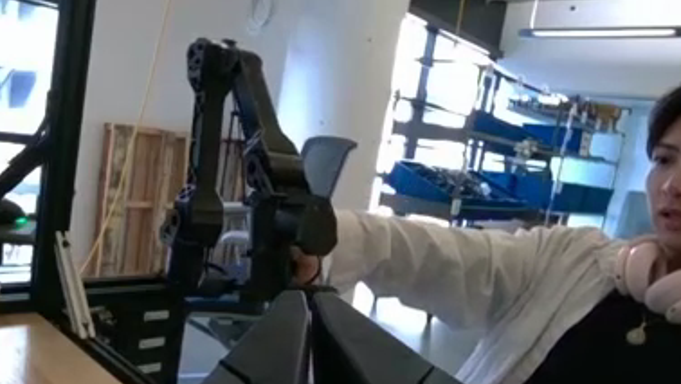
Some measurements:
range to the spot at 447,69 (meters): 4.33
farther target (the spot at 492,18, the spot at 141,38): spot at 492,18
the spot at 8,365 observed depth (meters): 0.57
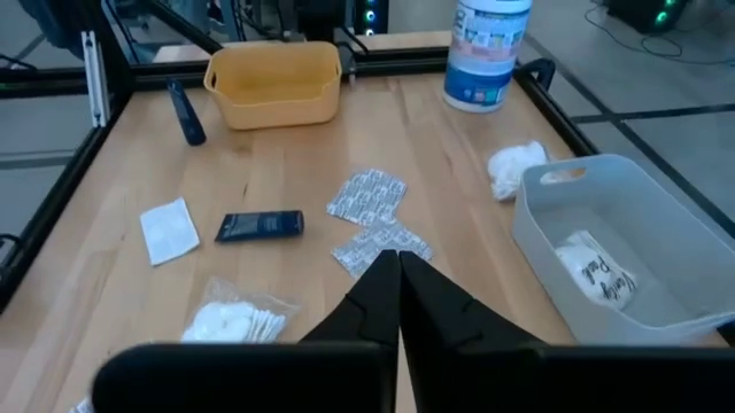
range to the spot at 535,41 (meters): 2.86
farther target (the spot at 146,78, the spot at 557,135): spot at 146,78
the spot at 656,312 observed depth (meters): 0.37
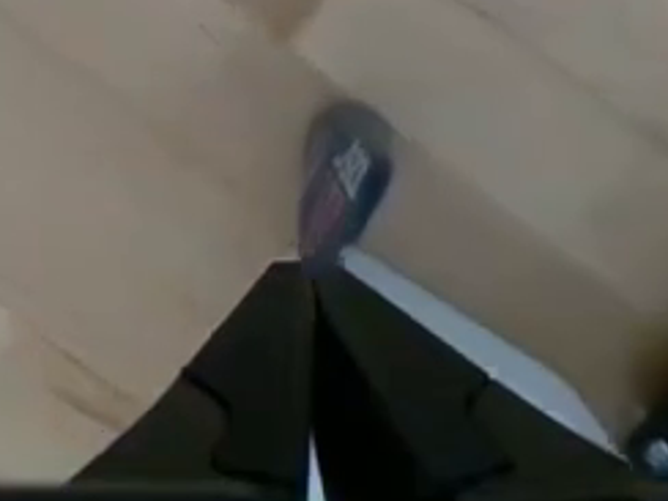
range to the spot at 42,253 (meters): 0.31
farther target (the spot at 390,417, the spot at 554,412): spot at 554,412
the spot at 34,69 observed depth (meters): 0.29
